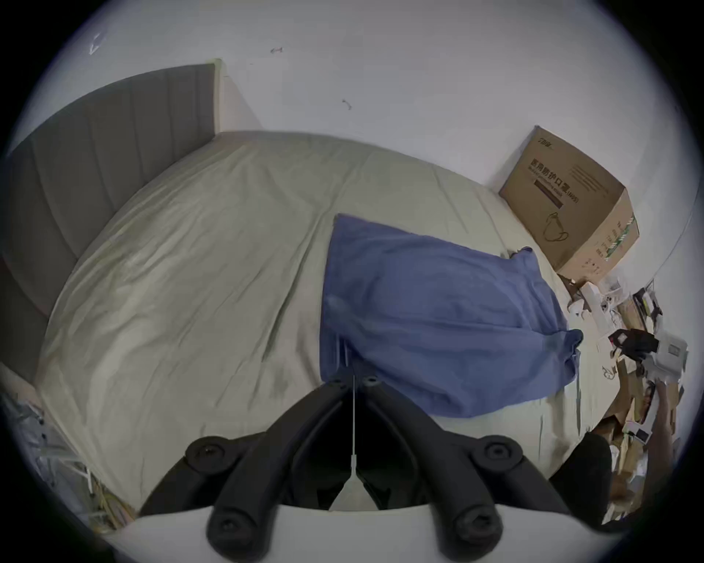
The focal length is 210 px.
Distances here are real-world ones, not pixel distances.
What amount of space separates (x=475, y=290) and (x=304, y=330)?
316 mm

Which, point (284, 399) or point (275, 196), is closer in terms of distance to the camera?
point (284, 399)

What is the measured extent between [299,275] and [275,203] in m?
0.192

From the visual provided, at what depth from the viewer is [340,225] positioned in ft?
1.233

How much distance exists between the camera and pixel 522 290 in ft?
1.289

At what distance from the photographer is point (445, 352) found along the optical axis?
0.846ft

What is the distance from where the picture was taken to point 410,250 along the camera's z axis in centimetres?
37.6

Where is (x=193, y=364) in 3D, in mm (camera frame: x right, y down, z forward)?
(-182, 94, 181)

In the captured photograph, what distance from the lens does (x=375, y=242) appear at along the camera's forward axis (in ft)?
1.204

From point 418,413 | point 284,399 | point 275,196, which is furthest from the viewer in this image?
point 275,196

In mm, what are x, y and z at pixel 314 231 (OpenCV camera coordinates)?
(-66, -89, 353)

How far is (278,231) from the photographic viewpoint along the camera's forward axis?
0.335 meters

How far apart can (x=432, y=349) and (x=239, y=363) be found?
239mm

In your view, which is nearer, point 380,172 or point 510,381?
point 510,381

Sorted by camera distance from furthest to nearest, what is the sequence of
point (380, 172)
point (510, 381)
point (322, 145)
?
point (322, 145) → point (380, 172) → point (510, 381)

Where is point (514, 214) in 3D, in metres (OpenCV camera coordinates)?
(0.797, -0.331, 0.786)

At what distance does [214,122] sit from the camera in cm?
61.0

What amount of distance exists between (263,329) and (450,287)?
30.6 cm

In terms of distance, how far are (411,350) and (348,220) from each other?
0.266m

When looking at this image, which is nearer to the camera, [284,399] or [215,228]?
[284,399]

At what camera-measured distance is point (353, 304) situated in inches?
11.03

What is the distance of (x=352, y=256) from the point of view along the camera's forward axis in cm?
33.6

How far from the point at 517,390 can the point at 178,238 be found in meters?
0.631
